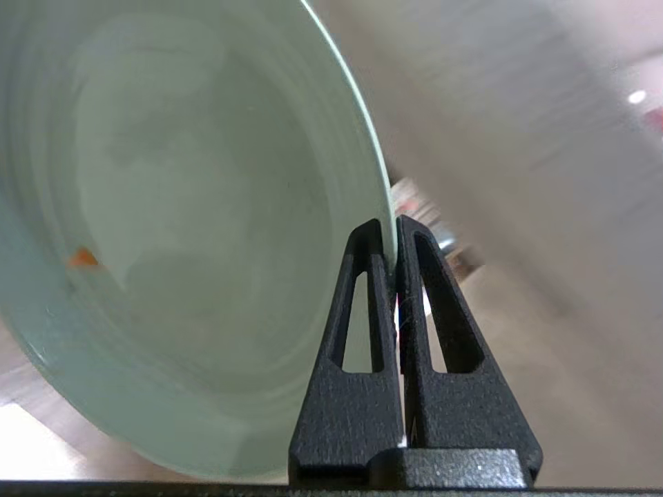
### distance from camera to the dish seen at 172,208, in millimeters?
Around 195 millimeters.

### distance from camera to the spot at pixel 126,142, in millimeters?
Around 193 millimeters.

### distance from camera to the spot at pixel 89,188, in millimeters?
Around 211 millimeters.

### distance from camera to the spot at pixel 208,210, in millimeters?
Around 189 millimeters.

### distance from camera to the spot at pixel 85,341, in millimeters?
Around 221 millimeters.

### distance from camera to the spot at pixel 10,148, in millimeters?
Around 202 millimeters.

